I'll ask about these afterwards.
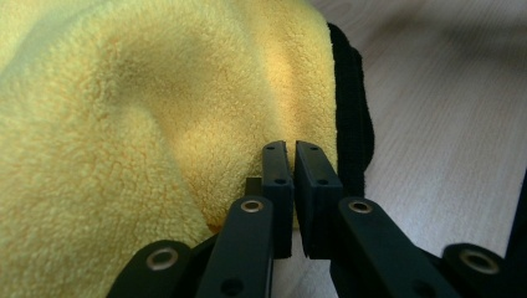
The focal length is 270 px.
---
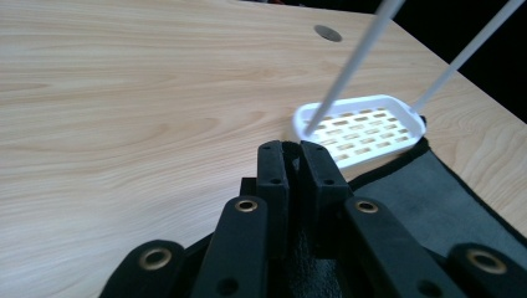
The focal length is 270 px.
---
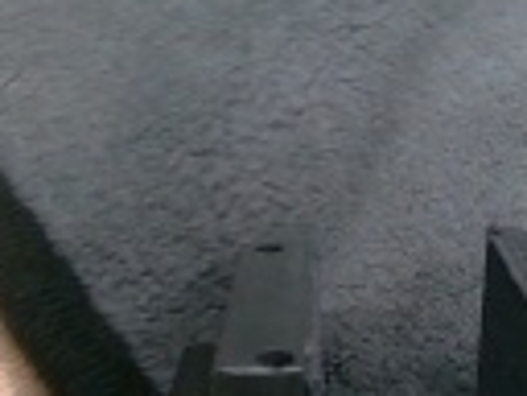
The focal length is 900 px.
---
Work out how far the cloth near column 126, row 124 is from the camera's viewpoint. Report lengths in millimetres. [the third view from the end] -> Somewhere near 79 mm.
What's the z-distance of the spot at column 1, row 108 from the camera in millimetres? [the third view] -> The depth is 135 mm.
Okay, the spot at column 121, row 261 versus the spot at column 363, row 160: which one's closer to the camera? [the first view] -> The spot at column 121, row 261 is the nearer one.
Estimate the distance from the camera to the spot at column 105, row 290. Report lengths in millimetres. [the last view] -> The spot at column 105, row 290 sits about 115 mm away.
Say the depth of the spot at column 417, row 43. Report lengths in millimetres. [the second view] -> The depth is 540 mm.
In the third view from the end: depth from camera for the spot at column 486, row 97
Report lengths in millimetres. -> It's 162 mm away.
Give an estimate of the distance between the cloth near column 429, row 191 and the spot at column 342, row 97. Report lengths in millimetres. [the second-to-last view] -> approx 140 mm
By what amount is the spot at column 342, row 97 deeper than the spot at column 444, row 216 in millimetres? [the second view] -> 83 mm farther.
